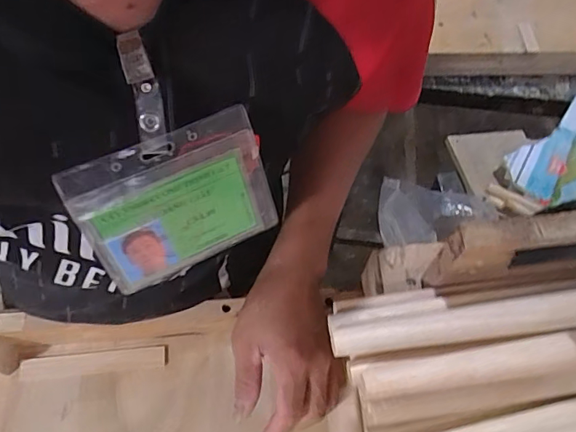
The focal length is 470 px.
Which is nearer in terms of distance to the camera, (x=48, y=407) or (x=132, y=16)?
(x=132, y=16)

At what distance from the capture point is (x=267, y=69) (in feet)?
0.814

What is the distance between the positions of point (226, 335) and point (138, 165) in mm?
339

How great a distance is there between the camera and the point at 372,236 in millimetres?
1549

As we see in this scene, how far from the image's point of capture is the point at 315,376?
403mm

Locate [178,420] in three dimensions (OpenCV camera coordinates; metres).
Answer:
(-0.116, 0.217, 0.500)

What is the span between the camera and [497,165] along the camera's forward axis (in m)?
0.799

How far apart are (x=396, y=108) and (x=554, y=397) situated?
270 millimetres

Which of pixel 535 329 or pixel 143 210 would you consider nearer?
pixel 143 210

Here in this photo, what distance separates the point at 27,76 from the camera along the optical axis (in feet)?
0.727

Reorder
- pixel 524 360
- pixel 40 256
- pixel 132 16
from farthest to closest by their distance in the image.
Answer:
pixel 40 256 → pixel 524 360 → pixel 132 16

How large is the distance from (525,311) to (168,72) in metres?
0.278

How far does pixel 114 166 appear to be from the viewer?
23.3 centimetres

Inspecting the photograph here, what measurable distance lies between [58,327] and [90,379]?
74 mm

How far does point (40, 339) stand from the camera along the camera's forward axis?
1.665ft

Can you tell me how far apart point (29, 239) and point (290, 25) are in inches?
10.29

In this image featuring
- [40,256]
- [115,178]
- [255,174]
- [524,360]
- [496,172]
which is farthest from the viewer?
[496,172]

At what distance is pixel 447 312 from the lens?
13.24 inches

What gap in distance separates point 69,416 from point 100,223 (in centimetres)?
35.4

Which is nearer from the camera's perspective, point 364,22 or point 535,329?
point 364,22

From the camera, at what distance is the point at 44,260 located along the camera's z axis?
381 millimetres

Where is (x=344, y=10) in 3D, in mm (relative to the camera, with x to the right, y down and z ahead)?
(30, -108, 246)

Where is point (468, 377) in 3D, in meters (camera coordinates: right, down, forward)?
(0.121, 0.108, 0.314)
